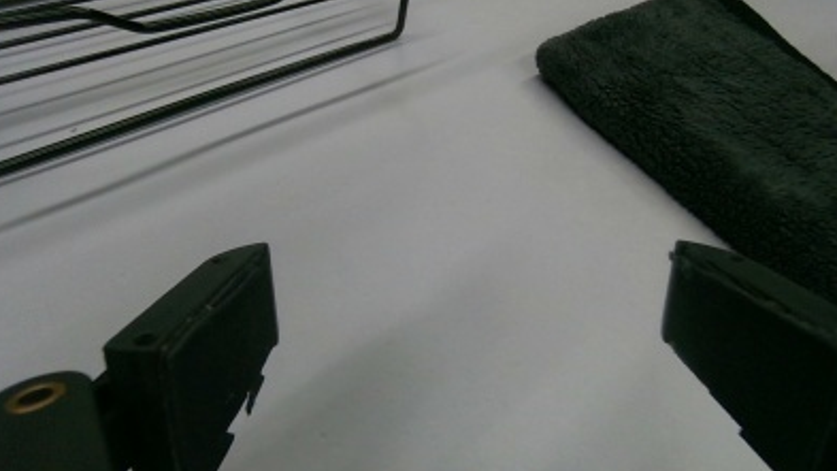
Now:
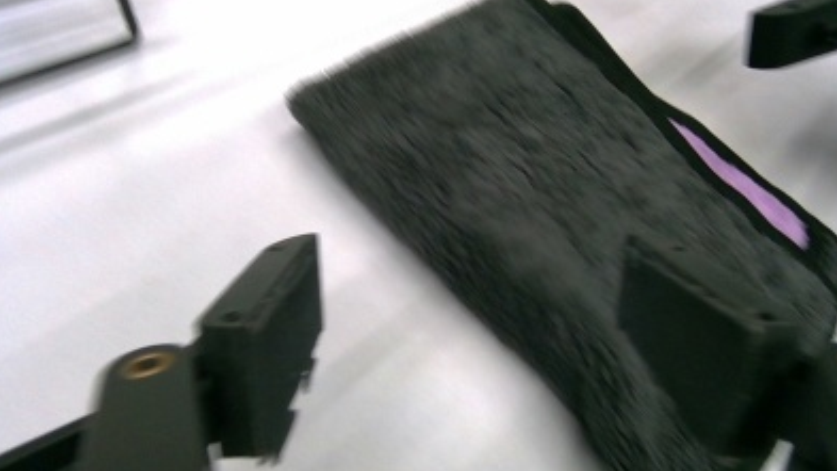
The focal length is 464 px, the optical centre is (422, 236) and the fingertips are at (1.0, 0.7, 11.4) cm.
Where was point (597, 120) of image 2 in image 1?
[784, 79]
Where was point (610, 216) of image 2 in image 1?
[815, 143]
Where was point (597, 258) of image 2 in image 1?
[814, 169]
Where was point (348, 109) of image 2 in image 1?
[589, 54]
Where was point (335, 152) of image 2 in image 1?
[582, 85]
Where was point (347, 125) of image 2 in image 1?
[592, 64]
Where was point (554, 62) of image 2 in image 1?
[735, 38]
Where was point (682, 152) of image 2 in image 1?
out of view
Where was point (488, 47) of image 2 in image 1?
[680, 25]
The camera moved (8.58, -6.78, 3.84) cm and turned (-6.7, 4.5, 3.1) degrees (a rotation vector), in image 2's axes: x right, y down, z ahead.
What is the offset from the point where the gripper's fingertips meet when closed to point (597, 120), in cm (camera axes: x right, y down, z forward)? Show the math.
In image 1: (784, 79)
Lens distortion: small
Corrected for the turn = (784, 79) rotated by (6.7, -4.5, -3.1) degrees = (734, 8)
Shift in x = 734 - 597 = 137 px
Pixels from centre = 734 - 422 = 312 px
Depth = (focal length × move right - pixels from centre × move ahead) / shift = (464 × 8.58 - 312 × 3.84) / 137 = (3981.12 - 1198.08) / 137 = 2783.04 / 137 = 20.3 cm
Right of the camera = (x - centre x) × depth / focal length = (597 - 422) × 20.3 / 464 = 7.7 cm
Down from the camera = (y - centre y) × depth / focal length = (120 - 236) × 20.3 / 464 = -5.1 cm
From the fingertips = (right, down, depth) - fingertips = (7.7, -5.1, 20.3) - (1.0, 0.7, 11.4) = (6.7, -5.8, 8.9) cm
Would closing now pinch that exact spot? no
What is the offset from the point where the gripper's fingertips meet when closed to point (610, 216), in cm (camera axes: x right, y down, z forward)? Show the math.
In image 1: (815, 143)
Lens distortion: small
Corrected for the turn = (815, 143) rotated by (6.7, -4.5, -3.1) degrees = (761, 73)
Shift in x = 761 - 610 = 151 px
Pixels from centre = 761 - 422 = 339 px
Depth = (focal length × move right - pixels from centre × move ahead) / shift = (464 × 8.58 - 339 × 3.84) / 151 = (3981.12 - 1301.76) / 151 = 2679.36 / 151 = 17.7 cm
Right of the camera = (x - centre x) × depth / focal length = (610 - 422) × 17.7 / 464 = 7.2 cm
Down from the camera = (y - centre y) × depth / focal length = (216 - 236) × 17.7 / 464 = -0.8 cm
From the fingertips = (right, down, depth) - fingertips = (7.2, -0.8, 17.7) - (1.0, 0.7, 11.4) = (6.2, -1.5, 6.3) cm
Would closing now pinch that exact spot? no
